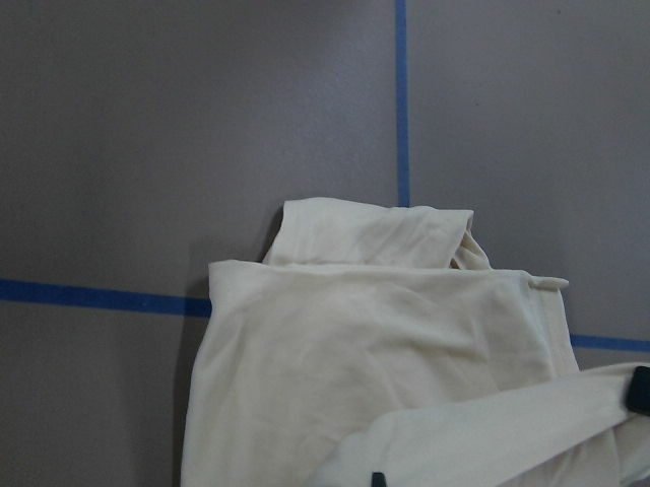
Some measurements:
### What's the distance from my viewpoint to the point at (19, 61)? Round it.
~26 centimeters

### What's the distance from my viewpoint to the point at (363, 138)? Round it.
~34 centimeters

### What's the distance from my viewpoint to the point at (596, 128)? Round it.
~45 centimeters

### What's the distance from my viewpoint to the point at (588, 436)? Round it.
~24 centimeters

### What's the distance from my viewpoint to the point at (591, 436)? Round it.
~25 centimeters

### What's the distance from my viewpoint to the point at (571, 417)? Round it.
~24 centimeters

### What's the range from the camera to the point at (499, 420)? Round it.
~24 centimeters

